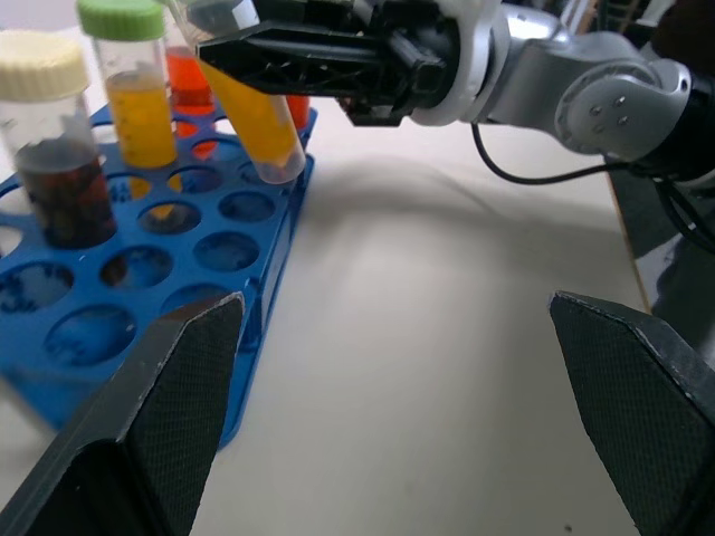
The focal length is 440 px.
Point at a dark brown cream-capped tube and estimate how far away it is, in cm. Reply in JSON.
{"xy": [50, 144], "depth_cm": 15.3}
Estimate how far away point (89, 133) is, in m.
0.161
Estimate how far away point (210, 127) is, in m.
0.275
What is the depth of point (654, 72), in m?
0.232
